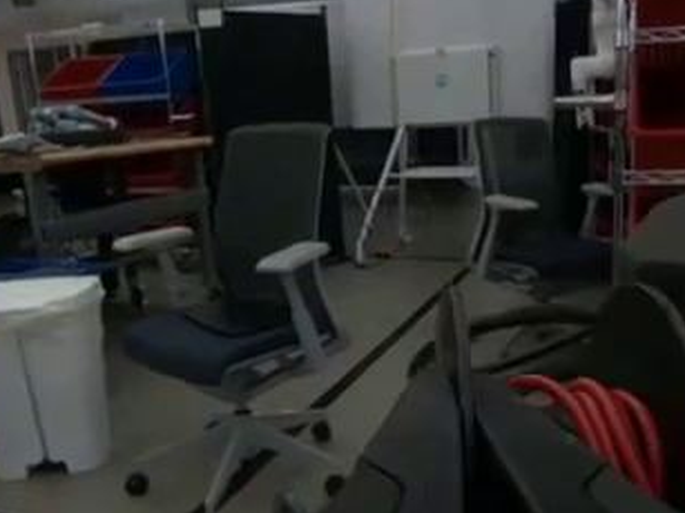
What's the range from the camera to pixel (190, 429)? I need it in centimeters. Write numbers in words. Two hundred sixty-six centimetres.
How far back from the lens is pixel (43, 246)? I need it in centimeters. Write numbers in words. Three hundred thirty centimetres.
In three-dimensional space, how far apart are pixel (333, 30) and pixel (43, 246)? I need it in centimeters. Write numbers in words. Two hundred sixty-two centimetres.
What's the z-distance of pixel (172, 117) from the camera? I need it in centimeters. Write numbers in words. Four hundred seventy-nine centimetres.
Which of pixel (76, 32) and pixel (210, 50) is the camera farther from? Pixel (76, 32).
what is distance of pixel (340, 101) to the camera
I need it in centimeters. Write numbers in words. Five hundred nine centimetres.
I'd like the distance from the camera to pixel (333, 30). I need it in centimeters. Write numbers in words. Five hundred three centimetres.
